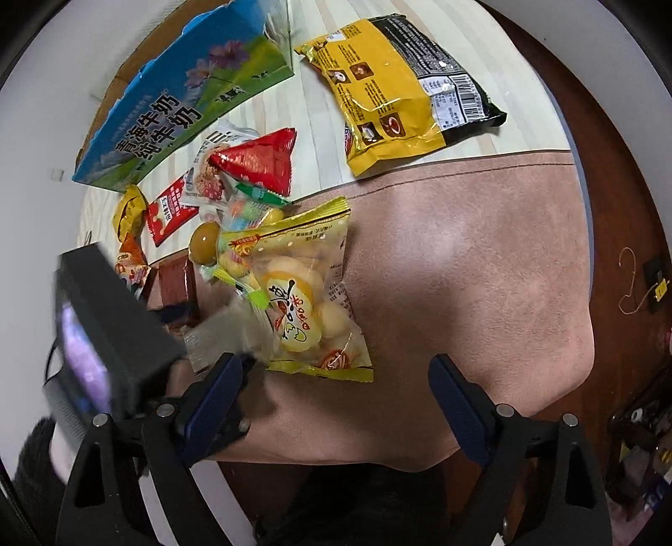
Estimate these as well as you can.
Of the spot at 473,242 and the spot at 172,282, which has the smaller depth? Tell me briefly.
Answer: The spot at 473,242 is the nearer one.
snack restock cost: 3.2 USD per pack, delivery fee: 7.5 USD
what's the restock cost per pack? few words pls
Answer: 3.2 USD per pack
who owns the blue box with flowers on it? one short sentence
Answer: The photo can't tell who owns it.
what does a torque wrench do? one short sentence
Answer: It tightens a fastener to a set torque.
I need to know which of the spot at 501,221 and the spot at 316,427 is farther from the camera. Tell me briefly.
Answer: The spot at 316,427 is the farther one.
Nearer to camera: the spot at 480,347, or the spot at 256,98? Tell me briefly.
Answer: I'd say the spot at 480,347.
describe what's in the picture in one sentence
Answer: A wrist or gripper camera looks down at a table with packaged snacks, a blue box and a leathery mat, with dark gripper parts at the bottom edge.
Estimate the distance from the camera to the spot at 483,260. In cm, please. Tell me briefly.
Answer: Looks like 17.1 cm.
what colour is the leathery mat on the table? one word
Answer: Pink
